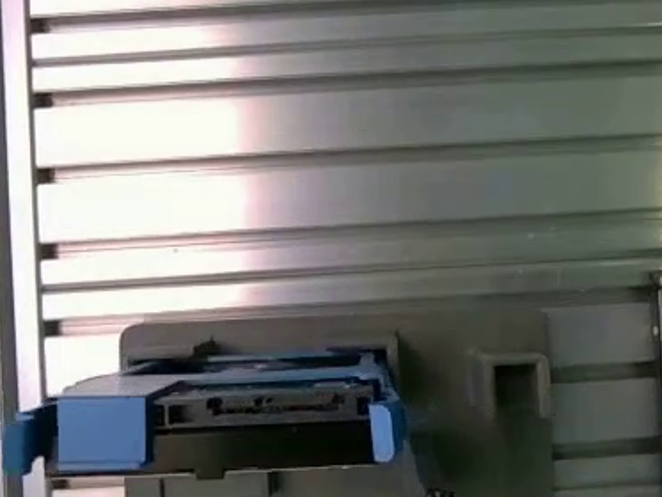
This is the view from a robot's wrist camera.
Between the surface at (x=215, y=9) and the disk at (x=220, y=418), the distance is 24.2 cm.
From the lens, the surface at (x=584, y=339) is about 35.8 cm away.
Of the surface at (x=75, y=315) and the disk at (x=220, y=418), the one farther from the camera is the surface at (x=75, y=315).
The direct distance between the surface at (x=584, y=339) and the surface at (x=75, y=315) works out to 26.6 cm.
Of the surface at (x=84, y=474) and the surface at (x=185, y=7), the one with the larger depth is the surface at (x=185, y=7).
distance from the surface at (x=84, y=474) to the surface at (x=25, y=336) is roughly 18.4 cm
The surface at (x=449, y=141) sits 36.7 cm from the camera.
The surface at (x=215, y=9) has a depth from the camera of 37.5 cm.
